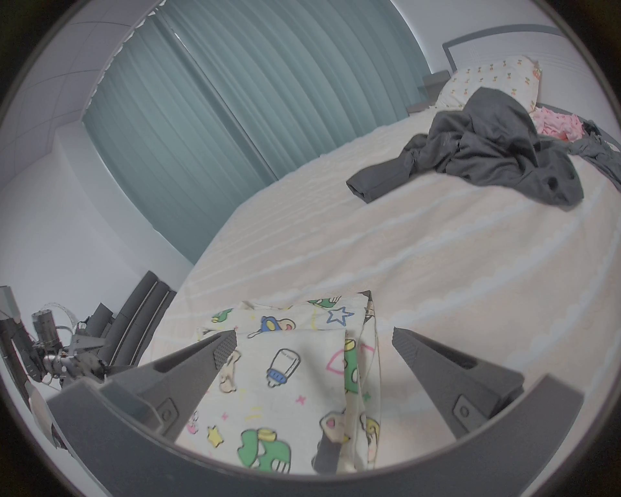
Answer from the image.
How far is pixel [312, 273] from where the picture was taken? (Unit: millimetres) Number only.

263

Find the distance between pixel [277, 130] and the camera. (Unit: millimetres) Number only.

1159

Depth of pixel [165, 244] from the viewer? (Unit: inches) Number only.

67.3

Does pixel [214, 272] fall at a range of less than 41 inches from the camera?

Yes

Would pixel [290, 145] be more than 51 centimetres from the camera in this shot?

Yes

